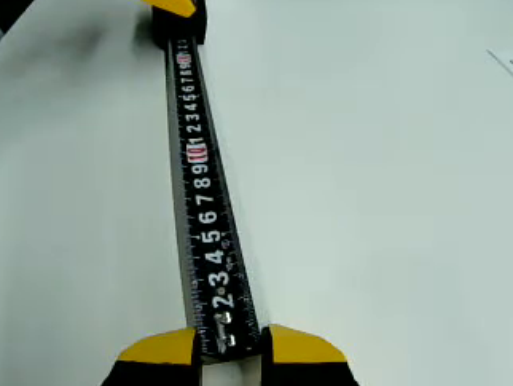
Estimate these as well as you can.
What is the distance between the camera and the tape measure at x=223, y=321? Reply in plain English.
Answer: Measured from the camera, the tape measure at x=223, y=321 is 113 mm away.
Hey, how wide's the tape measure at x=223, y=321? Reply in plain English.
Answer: Side to side, the width of the tape measure at x=223, y=321 is about 24 mm.
